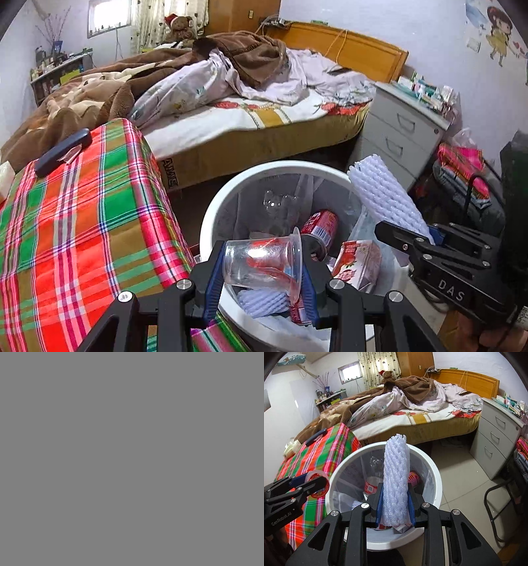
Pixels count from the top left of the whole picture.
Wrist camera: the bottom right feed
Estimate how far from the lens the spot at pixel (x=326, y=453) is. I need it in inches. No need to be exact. 12 inches
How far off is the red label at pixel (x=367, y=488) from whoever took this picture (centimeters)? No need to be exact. 25 centimeters
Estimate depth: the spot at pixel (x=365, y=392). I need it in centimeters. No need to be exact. 126 centimeters
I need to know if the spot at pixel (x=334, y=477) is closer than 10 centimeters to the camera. no
